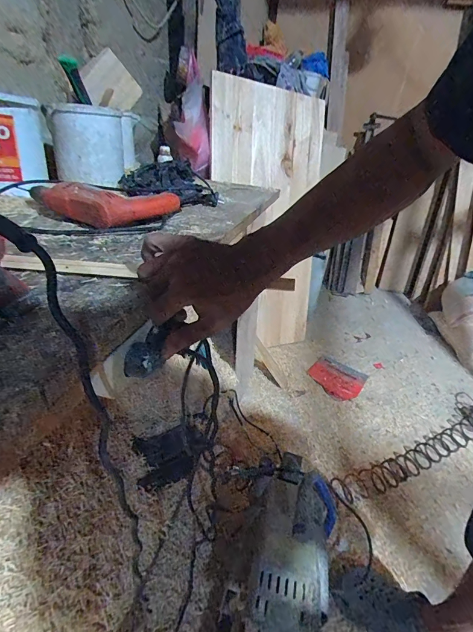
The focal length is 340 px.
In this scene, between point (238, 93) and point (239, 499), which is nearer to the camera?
point (239, 499)

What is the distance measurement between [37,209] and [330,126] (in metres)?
2.225

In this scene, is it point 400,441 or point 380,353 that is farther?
point 380,353

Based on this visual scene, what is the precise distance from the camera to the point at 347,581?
825 millimetres

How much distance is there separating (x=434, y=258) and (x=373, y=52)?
1.400m

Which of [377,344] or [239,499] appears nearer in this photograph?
[239,499]

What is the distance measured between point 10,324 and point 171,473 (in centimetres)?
62.5

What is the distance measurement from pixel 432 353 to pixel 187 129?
68.46 inches

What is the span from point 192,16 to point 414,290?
7.070 ft

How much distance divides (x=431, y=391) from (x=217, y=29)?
1.947m

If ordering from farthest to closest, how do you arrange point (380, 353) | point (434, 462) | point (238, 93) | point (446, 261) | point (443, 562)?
point (446, 261), point (380, 353), point (238, 93), point (434, 462), point (443, 562)

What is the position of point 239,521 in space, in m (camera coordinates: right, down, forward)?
(0.009, 0.557, 0.918)

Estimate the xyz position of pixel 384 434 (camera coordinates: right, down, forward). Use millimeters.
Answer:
(581, 463, 1324)

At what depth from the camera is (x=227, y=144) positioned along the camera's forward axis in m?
1.404

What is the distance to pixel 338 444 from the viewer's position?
4.113 feet

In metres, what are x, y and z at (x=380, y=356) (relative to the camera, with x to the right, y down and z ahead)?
(0.795, 0.225, 1.866)

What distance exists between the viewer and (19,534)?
0.531 meters

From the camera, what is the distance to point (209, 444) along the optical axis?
2.915 feet

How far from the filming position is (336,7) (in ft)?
6.709

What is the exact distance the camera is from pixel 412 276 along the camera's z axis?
2528mm

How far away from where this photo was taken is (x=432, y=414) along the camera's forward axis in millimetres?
1473

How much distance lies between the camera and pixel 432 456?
4.023 feet

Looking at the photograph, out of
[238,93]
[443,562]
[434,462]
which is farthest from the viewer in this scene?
[238,93]
